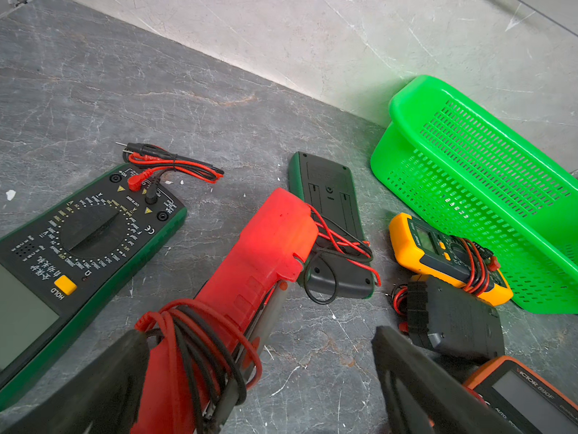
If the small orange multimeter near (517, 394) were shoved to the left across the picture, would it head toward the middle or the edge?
the middle
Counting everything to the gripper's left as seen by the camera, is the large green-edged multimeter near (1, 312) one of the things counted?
yes
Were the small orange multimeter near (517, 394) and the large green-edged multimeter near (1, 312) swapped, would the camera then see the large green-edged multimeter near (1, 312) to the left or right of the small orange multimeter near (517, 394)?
right
